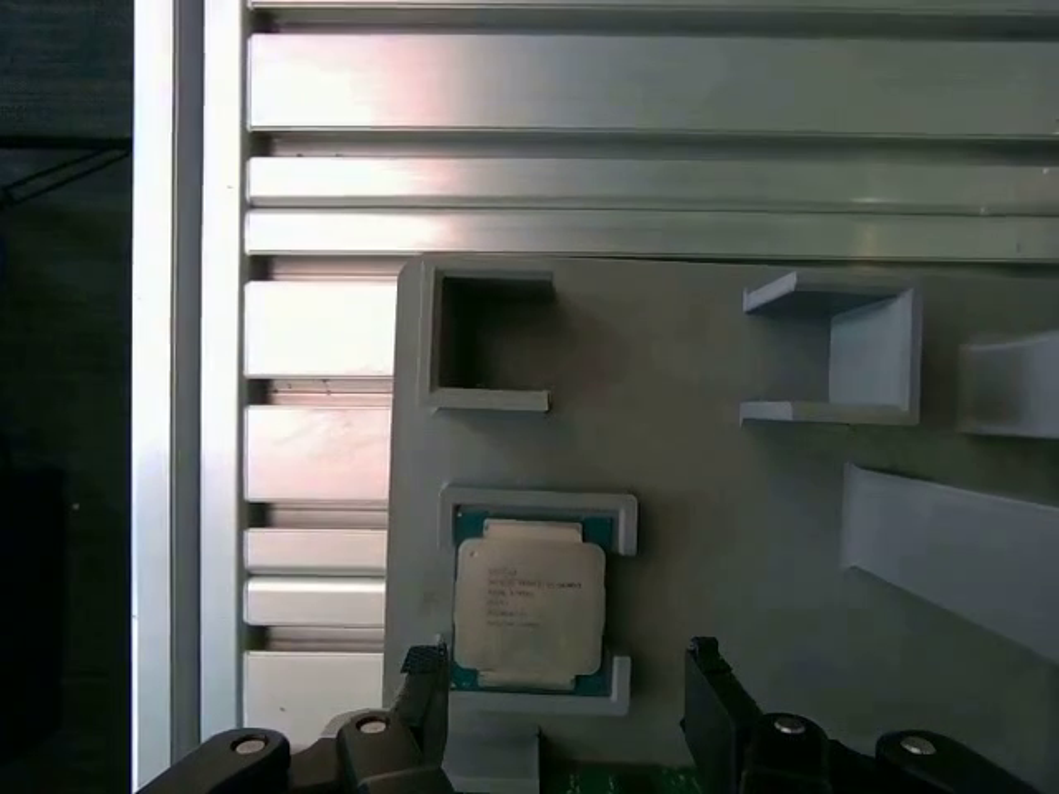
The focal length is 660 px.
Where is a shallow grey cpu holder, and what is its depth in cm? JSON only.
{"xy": [854, 376], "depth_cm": 18.8}
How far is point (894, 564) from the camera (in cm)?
17.9
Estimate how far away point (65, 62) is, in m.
1.09
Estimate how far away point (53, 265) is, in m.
1.07
